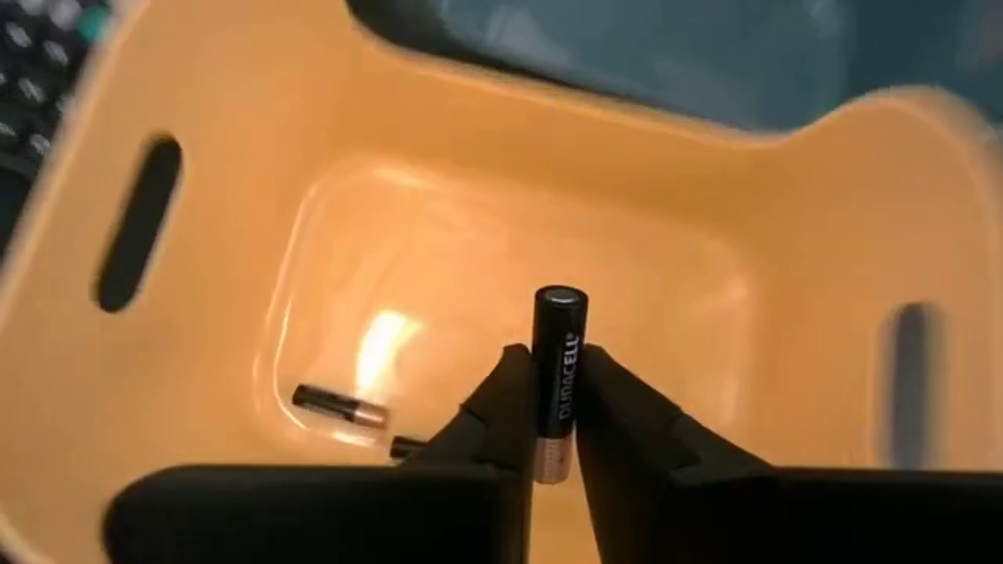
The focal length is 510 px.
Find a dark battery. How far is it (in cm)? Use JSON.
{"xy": [560, 381], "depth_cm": 9.4}
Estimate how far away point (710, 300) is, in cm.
26.9
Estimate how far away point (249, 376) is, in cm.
23.6
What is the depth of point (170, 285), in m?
0.188
